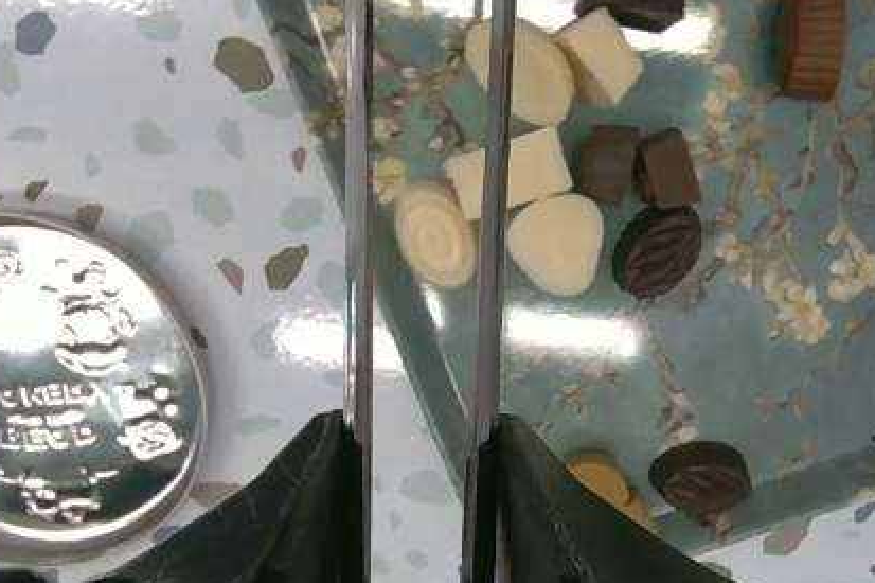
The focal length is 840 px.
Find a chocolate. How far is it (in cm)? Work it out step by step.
Position in the image: (657, 246)
Edges: (621, 286), (694, 213)
Size in pixels = √((694 - 621)² + (286 - 213)²) = 103 px
Real size ≈ 3.4 cm
Depth = focal length · real size / size in pixels = 840 · 3.4 / 103 = 27.7 cm
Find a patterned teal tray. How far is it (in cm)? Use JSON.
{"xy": [873, 321], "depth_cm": 29.9}
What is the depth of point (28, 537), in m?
0.329
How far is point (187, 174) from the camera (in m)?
0.291
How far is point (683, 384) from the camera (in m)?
0.307
